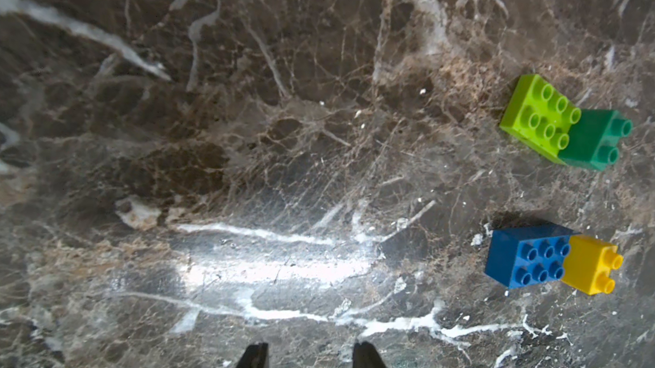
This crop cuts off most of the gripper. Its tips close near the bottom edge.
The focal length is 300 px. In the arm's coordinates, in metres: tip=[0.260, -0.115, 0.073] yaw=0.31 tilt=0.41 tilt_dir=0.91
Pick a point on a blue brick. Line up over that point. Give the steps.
Blue brick: pixel (527, 256)
Where the gripper would land: (267, 263)
Error right in the picture: about 0.161 m
Error up in the picture: about -0.013 m (measured in the arm's xy plane; from this camera angle, the point appears above the landing spot)
Picture right, in the arm's axes = (cos(yaw), sin(yaw)) = (cos(0.31), sin(0.31)) = (0.952, 0.305)
Picture up, in the arm's axes = (-sin(yaw), cos(yaw)) = (-0.305, 0.952)
Move = error right * picture right + error up * picture up = 0.161 * (0.952, 0.305) + (-0.013) * (-0.305, 0.952) = (0.157, 0.037) m
Goal = tip + move = (0.260, -0.115) + (0.157, 0.037) = (0.417, -0.078) m
Length of the move = sqrt(0.157^2 + 0.037^2) = 0.161 m
Lined up before the move (within 0.02 m)? 0.161 >= 0.02, so no
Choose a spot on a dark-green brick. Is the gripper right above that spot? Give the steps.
Dark-green brick: pixel (593, 139)
Where the gripper would land: (267, 263)
Error right in the picture: about 0.196 m
Error up in the picture: about 0.055 m
Picture right, in the arm's axes = (cos(yaw), sin(yaw)) = (cos(0.31), sin(0.31)) = (0.952, 0.305)
Picture up, in the arm's axes = (-sin(yaw), cos(yaw)) = (-0.305, 0.952)
Move = error right * picture right + error up * picture up = 0.196 * (0.952, 0.305) + 0.055 * (-0.305, 0.952) = (0.170, 0.112) m
Goal = tip + move = (0.260, -0.115) + (0.170, 0.112) = (0.430, -0.003) m
Length of the move = sqrt(0.170^2 + 0.112^2) = 0.204 m
Lined up (within 0.02 m)? 0.204 >= 0.02, so no
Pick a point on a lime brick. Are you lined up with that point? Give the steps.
Lime brick: pixel (539, 116)
Where the gripper would land: (267, 263)
Error right in the picture: about 0.166 m
Error up in the picture: about 0.068 m
Picture right, in the arm's axes = (cos(yaw), sin(yaw)) = (cos(0.31), sin(0.31)) = (0.952, 0.305)
Picture up, in the arm's axes = (-sin(yaw), cos(yaw)) = (-0.305, 0.952)
Move = error right * picture right + error up * picture up = 0.166 * (0.952, 0.305) + 0.068 * (-0.305, 0.952) = (0.137, 0.115) m
Goal = tip + move = (0.260, -0.115) + (0.137, 0.115) = (0.397, 0.000) m
Length of the move = sqrt(0.137^2 + 0.115^2) = 0.179 m
Lined up (within 0.02 m)? 0.179 >= 0.02, so no
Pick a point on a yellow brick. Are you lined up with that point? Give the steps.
Yellow brick: pixel (589, 263)
Where the gripper would land: (267, 263)
Error right in the picture: about 0.205 m
Error up in the picture: about -0.020 m
Picture right, in the arm's axes = (cos(yaw), sin(yaw)) = (cos(0.31), sin(0.31)) = (0.952, 0.305)
Picture up, in the arm's axes = (-sin(yaw), cos(yaw)) = (-0.305, 0.952)
Move = error right * picture right + error up * picture up = 0.205 * (0.952, 0.305) + (-0.020) * (-0.305, 0.952) = (0.201, 0.043) m
Goal = tip + move = (0.260, -0.115) + (0.201, 0.043) = (0.461, -0.072) m
Length of the move = sqrt(0.201^2 + 0.043^2) = 0.206 m
Lined up (within 0.02 m)? 0.206 >= 0.02, so no
